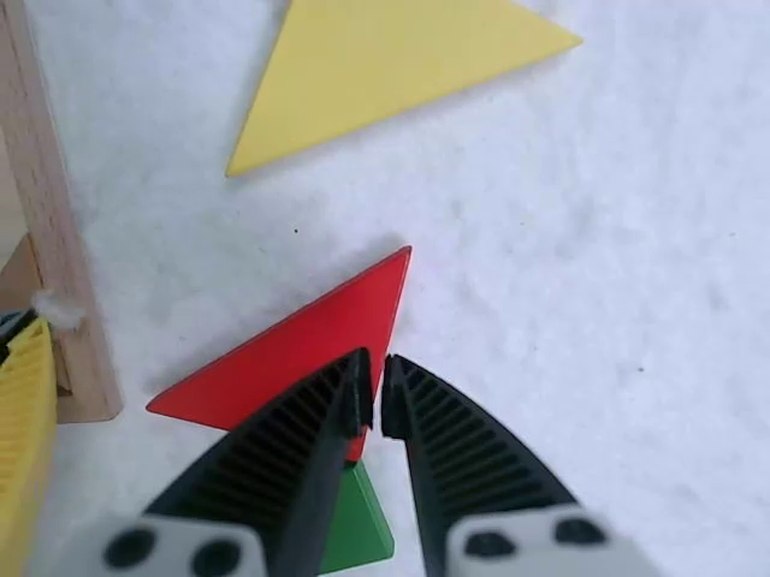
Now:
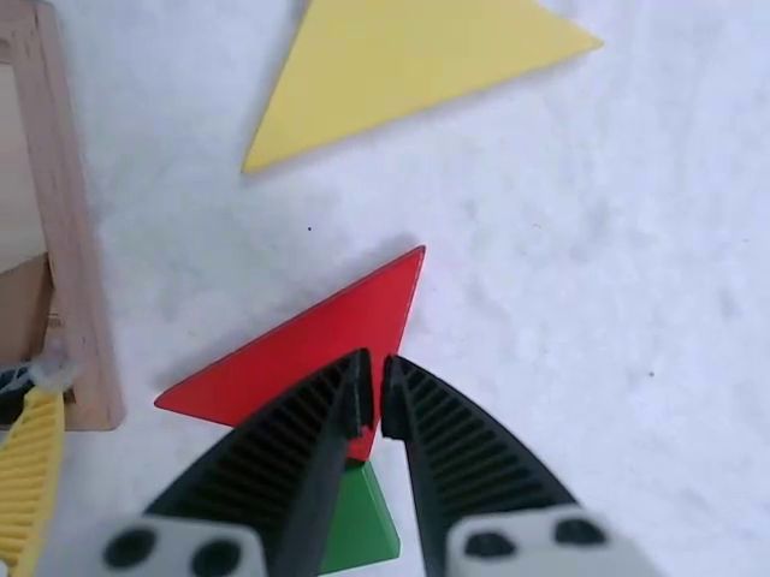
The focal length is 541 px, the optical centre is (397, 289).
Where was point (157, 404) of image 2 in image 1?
[149, 409]
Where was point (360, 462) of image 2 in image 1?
[352, 463]
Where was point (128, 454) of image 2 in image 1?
[121, 458]
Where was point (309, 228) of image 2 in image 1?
[296, 231]
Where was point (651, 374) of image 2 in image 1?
[641, 370]
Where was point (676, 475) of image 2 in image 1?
[668, 470]
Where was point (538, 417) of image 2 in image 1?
[528, 415]
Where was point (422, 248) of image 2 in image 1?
[409, 248]
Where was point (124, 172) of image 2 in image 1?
[110, 178]
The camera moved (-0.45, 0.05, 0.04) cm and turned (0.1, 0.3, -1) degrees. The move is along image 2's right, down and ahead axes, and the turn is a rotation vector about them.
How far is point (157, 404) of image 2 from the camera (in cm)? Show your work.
Match in image 1: (149, 409)
Lens distortion: small
Without the rotation = (149, 409) rotated by (-0.1, -0.3, 1) degrees = (143, 406)
Shift in x = 143 − 157 = -14 px
Pixels from centre = 143 − 397 = -254 px
Depth = (focal length × move right − pixels from centre × move ahead) ÷ shift = (541 × (-0.45) − (-254) × 0.04) ÷ (-14) = (-243.45 − (-10.16)) ÷ (-14) = -233.29 ÷ (-14) = 16.7 cm
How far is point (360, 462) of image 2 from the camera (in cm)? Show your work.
Match in image 1: (352, 463)
Lens distortion: small
Without the rotation = (352, 463) rotated by (-0.1, -0.3, 1) degrees = (346, 463)
Shift in x = 346 − 360 = -14 px
Pixels from centre = 346 − 397 = -51 px
Depth = (focal length × move right − pixels from centre × move ahead) ÷ shift = (541 × (-0.45) − (-51) × 0.04) ÷ (-14) = (-243.45 − (-2.04)) ÷ (-14) = -241.41 ÷ (-14) = 17.2 cm
